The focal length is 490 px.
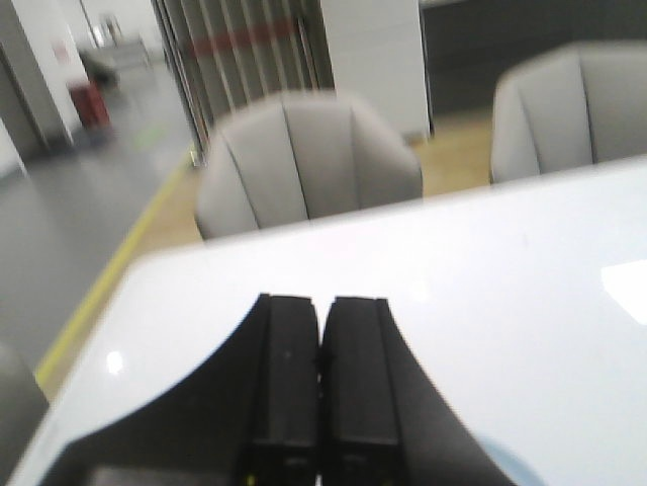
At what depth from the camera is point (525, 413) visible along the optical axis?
461mm

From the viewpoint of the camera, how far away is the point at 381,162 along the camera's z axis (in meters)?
1.065

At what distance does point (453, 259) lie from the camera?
71.2cm

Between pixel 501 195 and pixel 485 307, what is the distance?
0.315 metres

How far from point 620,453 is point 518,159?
2.164 feet

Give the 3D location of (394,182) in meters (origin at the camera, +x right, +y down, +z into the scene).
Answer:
(0.150, -0.080, 1.056)

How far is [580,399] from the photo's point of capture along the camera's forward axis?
464 mm

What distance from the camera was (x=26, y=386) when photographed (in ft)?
2.402

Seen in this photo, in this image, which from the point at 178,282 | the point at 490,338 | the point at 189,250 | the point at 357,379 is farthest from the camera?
the point at 189,250

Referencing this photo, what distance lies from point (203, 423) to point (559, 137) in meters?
1.083

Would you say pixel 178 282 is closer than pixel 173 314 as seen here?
No

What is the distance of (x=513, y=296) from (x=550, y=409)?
178mm

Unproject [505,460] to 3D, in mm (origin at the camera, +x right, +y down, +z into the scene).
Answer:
(154, 203, 423)

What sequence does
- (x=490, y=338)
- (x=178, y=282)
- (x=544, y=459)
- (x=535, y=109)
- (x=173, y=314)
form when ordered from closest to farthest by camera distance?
(x=544, y=459)
(x=490, y=338)
(x=173, y=314)
(x=178, y=282)
(x=535, y=109)

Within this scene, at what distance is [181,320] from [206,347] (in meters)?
0.088

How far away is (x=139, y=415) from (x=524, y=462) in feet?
1.429

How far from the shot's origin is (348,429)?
73 millimetres

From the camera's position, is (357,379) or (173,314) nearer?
(357,379)

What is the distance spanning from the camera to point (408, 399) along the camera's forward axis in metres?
0.080

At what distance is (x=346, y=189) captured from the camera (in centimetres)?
112.5

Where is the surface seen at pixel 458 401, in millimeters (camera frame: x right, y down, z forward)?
(131, 176, 487)

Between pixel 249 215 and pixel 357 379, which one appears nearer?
pixel 357 379

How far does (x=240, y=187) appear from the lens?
1089mm
